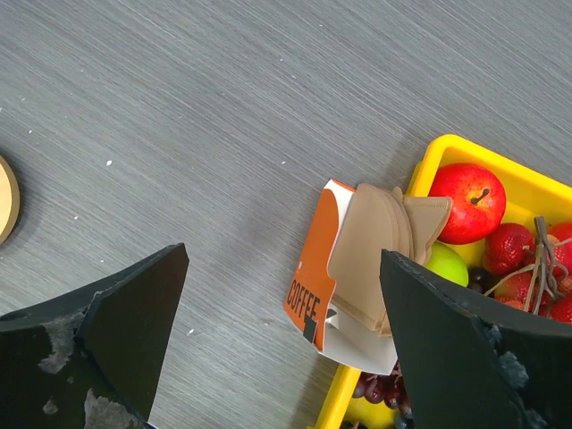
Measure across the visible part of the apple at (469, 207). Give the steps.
Real size ~ 7.2 cm
Edge pixels: (460, 163), (477, 240)
Apparent size = sqrt((477 - 460)**2 + (240 - 163)**2) = 79 px
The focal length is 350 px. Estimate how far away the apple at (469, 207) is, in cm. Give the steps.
Distance = focal length * real size / apparent size = 350 * 7.2 / 79 = 31.9 cm
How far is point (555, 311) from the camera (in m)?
0.29
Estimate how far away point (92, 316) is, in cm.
8.0
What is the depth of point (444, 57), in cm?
38.2
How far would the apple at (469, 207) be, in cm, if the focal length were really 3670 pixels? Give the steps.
Distance = focal length * real size / apparent size = 3670 * 7.2 / 79 = 334.5 cm
